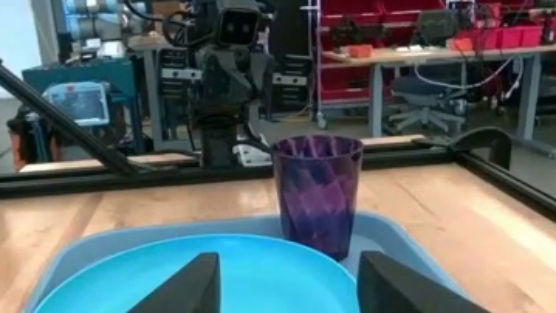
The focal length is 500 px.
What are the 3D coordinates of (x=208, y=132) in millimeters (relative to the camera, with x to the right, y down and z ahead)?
(-105, -35, 745)

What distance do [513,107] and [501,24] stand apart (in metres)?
1.062

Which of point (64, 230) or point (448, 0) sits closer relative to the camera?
point (64, 230)

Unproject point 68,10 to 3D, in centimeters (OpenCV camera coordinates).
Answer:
(-111.1, -77.5, 261.2)

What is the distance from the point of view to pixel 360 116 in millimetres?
4473

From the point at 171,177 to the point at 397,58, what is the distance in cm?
297.0

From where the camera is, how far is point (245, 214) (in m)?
0.622

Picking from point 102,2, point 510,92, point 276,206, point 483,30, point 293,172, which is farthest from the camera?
point 510,92

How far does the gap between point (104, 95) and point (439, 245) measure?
2465mm

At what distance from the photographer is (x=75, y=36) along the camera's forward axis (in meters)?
2.598

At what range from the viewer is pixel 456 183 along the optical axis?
0.709 m

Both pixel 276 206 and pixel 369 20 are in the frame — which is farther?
pixel 369 20

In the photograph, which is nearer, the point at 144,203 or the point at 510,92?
the point at 144,203

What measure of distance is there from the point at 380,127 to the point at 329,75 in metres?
0.658

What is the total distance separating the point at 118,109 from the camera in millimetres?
2813

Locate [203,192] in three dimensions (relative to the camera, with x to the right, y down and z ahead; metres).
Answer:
(-0.107, 0.052, 0.707)

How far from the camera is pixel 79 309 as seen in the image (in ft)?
1.263

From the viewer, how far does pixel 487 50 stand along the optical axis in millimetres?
3653

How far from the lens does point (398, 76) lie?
13.672 ft

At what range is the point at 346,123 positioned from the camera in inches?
170.46

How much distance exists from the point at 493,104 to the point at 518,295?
4533 millimetres

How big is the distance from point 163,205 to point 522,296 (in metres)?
0.433

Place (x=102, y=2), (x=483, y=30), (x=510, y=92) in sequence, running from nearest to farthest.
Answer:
(x=102, y=2), (x=483, y=30), (x=510, y=92)
